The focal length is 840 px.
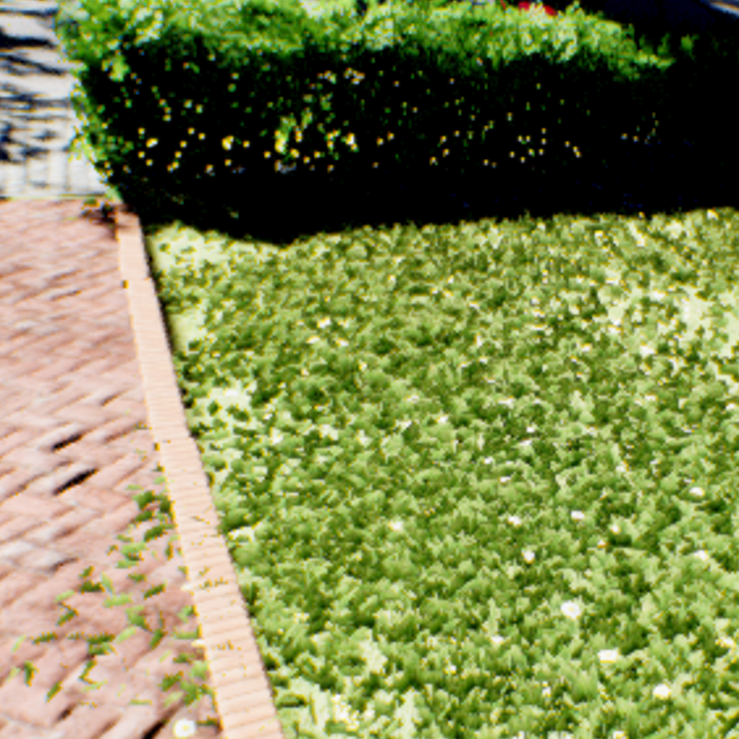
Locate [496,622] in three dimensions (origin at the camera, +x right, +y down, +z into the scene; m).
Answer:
(0.54, 1.08, 3.42)

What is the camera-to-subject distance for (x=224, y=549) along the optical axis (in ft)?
12.9

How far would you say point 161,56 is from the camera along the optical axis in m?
8.08

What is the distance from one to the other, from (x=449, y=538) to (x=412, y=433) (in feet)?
3.21

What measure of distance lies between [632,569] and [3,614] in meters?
2.68

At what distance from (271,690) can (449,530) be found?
1178mm

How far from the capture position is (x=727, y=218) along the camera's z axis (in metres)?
9.04

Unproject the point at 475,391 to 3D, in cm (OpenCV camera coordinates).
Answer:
(69, 16, 529)

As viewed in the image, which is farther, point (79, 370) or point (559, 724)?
point (79, 370)

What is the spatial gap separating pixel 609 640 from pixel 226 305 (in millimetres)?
4492

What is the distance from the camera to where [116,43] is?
7.99 metres

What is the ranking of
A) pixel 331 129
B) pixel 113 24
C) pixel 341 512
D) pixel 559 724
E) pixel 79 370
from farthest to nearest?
pixel 331 129 → pixel 113 24 → pixel 79 370 → pixel 341 512 → pixel 559 724

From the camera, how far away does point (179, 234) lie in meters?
8.20

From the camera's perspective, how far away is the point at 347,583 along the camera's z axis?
3.68 m

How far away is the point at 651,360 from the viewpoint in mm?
5698

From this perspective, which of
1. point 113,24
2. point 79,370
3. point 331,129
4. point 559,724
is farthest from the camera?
point 331,129

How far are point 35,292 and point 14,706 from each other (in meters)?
4.22

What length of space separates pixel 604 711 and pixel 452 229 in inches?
232

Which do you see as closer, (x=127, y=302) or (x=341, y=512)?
(x=341, y=512)

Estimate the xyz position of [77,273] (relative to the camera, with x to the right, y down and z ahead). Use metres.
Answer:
(-2.20, -0.69, 7.27)

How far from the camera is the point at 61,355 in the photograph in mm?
5926

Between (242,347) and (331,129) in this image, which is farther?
(331,129)

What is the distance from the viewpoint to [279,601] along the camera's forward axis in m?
3.60
